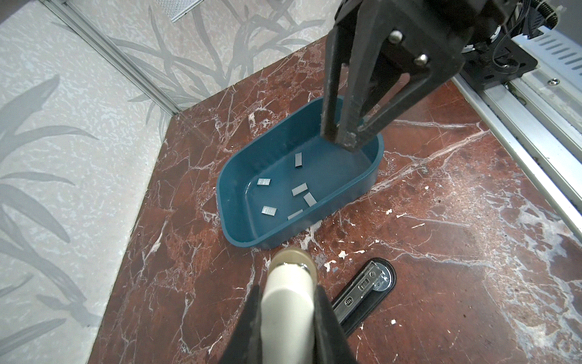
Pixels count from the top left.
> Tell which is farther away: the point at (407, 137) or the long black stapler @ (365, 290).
point at (407, 137)
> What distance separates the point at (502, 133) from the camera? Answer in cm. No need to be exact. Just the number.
26
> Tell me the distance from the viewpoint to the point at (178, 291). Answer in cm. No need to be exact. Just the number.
36
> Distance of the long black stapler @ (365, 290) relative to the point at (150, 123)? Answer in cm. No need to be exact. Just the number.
76
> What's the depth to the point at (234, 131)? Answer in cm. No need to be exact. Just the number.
51
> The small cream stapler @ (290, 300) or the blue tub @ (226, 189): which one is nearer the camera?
small cream stapler
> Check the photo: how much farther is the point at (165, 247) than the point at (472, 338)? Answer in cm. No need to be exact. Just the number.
23
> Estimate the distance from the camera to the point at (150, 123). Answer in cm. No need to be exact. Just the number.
67
